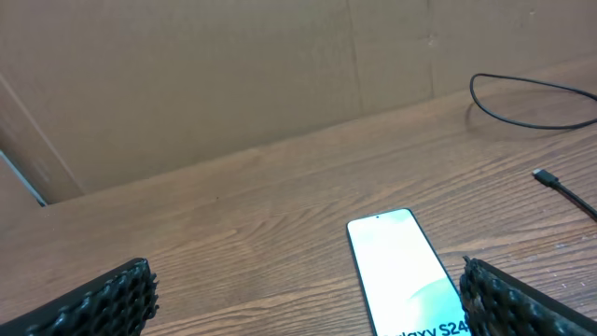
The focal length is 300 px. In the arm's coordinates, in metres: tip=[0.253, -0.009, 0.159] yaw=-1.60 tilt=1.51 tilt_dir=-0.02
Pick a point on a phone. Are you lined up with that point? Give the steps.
Phone: at (409, 289)
Going straight down, the gripper lands: below the picture
Gap right in the picture ≈ 0.060 m
Gap up in the picture ≈ 0.109 m
Picture right, in the arm's axes = (cos(yaw), sin(yaw)) = (cos(-1.60), sin(-1.60)) = (-0.029, -1.000)
Picture up, in the arm's axes = (-sin(yaw), cos(yaw)) = (1.000, -0.029)
Move = gap right × picture right + gap up × picture up = 0.060 × (-0.029, -1.000) + 0.109 × (1.000, -0.029) = (0.107, -0.063) m
Target = tip + move = (0.253, -0.009) + (0.107, -0.063) = (0.360, -0.072) m
Length of the move = √(0.107² + (-0.063)²) = 0.124 m
Lined up (within 0.02 m)? 0.124 ≥ 0.02, so no
